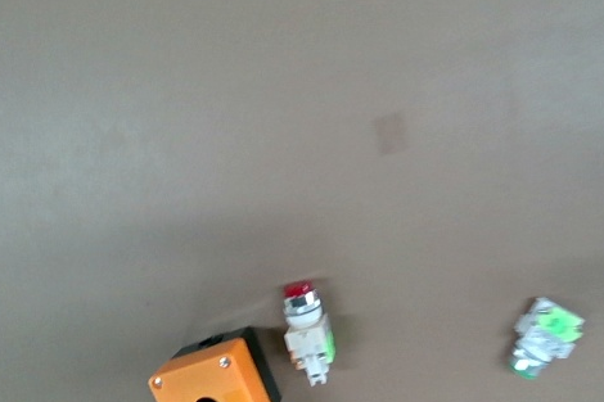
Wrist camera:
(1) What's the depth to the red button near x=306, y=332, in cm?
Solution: 40.0 cm
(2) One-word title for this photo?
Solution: Switches
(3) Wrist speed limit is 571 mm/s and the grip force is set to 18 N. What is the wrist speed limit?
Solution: 571 mm/s
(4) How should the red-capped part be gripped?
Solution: Gently, by the sides of its body.
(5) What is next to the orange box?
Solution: A push-button switch with a red cap is next to the orange box.
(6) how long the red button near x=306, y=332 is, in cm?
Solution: 8.5 cm
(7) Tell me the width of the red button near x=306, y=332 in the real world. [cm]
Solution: 3.9 cm
